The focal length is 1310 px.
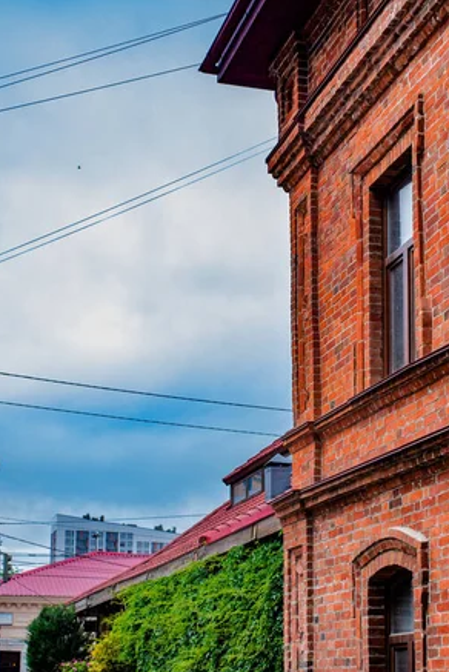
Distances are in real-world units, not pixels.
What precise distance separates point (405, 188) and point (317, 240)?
184 cm

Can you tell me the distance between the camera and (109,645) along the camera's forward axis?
898 inches

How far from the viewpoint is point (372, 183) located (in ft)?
39.7

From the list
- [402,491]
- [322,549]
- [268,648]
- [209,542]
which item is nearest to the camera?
[402,491]

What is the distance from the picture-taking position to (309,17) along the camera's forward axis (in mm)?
13846

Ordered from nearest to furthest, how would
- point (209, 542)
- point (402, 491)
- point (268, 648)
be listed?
point (402, 491) → point (268, 648) → point (209, 542)

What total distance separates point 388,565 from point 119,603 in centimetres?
1570

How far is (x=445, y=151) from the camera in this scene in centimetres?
1042

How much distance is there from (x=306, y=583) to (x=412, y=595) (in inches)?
95.7

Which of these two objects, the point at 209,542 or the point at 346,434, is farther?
the point at 209,542

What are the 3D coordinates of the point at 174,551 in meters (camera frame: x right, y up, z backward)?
(-0.90, -3.88, -23.52)

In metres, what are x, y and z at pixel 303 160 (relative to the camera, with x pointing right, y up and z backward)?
(0.83, 1.83, -13.78)

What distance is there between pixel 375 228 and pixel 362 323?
0.90 meters

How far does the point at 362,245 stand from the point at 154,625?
1043 centimetres

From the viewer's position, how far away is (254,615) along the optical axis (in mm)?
15970

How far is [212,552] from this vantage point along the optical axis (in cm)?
1844

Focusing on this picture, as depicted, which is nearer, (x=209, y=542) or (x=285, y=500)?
(x=285, y=500)

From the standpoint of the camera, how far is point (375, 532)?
11314mm

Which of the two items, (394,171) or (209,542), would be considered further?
(209,542)

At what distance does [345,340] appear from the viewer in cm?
1247

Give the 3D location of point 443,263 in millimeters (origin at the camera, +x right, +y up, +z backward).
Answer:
(1714, 565, -10249)

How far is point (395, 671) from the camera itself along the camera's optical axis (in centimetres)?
1116

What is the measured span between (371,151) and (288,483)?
653cm
